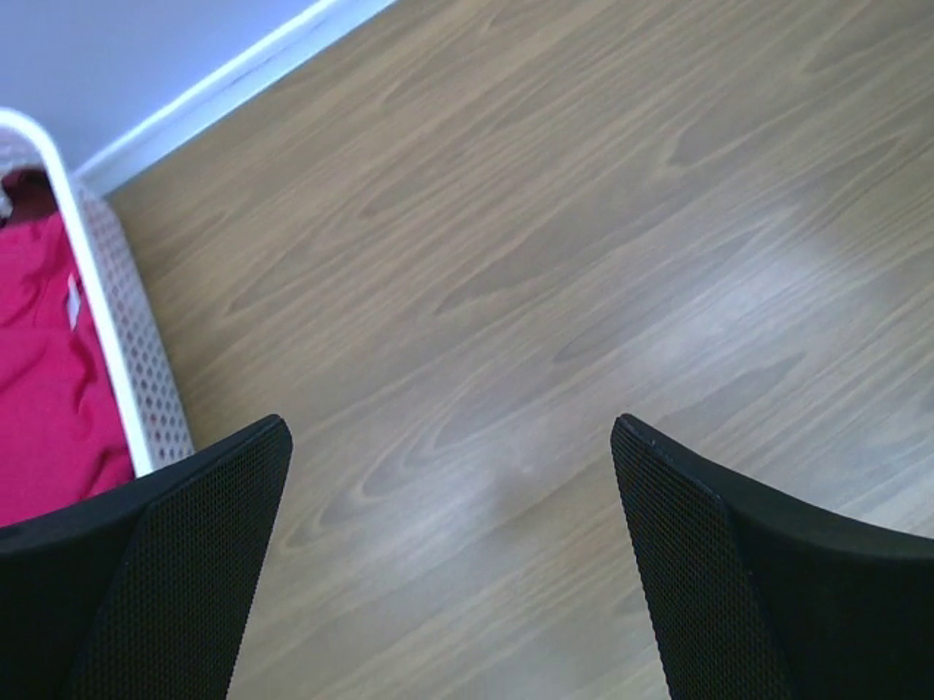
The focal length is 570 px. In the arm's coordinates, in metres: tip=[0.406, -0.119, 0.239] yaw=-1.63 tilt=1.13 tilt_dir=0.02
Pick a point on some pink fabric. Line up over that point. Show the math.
Pink fabric: pixel (63, 441)
Where the gripper would land: (521, 462)
Error right in the picture ~ -0.273 m
Error up in the picture ~ 0.014 m
Picture right, in the arm's axes = (cos(yaw), sin(yaw)) = (cos(-1.63), sin(-1.63)) = (-0.059, -0.998)
Picture up, in the arm's axes = (-sin(yaw), cos(yaw)) = (0.998, -0.059)
Move = error right * picture right + error up * picture up = -0.273 * (-0.059, -0.998) + 0.014 * (0.998, -0.059) = (0.030, 0.272) m
New position = tip + move = (0.406, -0.119) + (0.030, 0.272) = (0.436, 0.153) m
Distance to move = sqrt(0.030**2 + 0.272**2) = 0.274 m
Lined up to begin with (within 0.02 m)? 0.274 >= 0.02, so no
